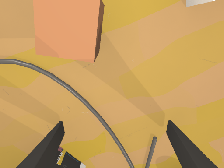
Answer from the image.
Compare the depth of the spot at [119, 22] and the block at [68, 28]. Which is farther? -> the spot at [119, 22]
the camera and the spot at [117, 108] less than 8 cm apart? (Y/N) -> N
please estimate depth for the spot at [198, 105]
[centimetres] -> 15.2 cm
